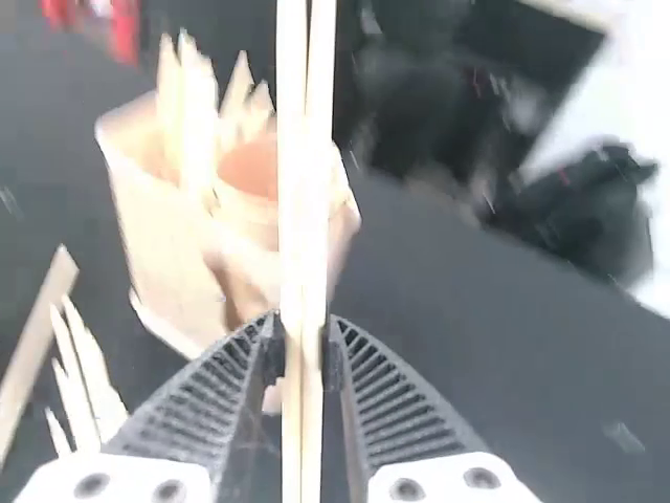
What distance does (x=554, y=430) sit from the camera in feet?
1.209

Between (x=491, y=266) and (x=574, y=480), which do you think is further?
(x=491, y=266)

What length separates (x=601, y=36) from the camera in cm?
107.5

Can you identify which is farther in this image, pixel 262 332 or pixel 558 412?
pixel 558 412

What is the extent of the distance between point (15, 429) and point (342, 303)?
251mm

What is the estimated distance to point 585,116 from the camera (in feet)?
3.893

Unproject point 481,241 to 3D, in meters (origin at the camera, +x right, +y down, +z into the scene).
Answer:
(0.156, -0.003, 0.489)

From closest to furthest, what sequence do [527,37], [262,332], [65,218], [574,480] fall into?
[262,332] < [574,480] < [65,218] < [527,37]

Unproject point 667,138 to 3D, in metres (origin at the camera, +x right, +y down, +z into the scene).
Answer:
(0.761, -0.238, 1.071)

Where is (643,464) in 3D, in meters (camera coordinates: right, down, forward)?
(0.239, 0.167, 0.360)

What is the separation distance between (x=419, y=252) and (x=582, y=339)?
0.535ft

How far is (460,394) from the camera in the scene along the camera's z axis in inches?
14.78

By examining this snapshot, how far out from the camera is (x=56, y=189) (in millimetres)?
445

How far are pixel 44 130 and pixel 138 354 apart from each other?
0.286 metres

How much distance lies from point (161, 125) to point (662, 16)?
1.108m

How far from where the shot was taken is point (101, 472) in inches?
2.84

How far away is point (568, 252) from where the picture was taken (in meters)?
1.070

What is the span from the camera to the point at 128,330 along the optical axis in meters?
0.366

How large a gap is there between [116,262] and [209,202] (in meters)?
0.179

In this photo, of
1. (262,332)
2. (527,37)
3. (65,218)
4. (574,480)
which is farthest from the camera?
(527,37)

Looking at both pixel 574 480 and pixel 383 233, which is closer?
pixel 574 480

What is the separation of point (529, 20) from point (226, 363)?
126.8 cm

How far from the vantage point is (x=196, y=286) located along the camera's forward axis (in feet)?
1.049
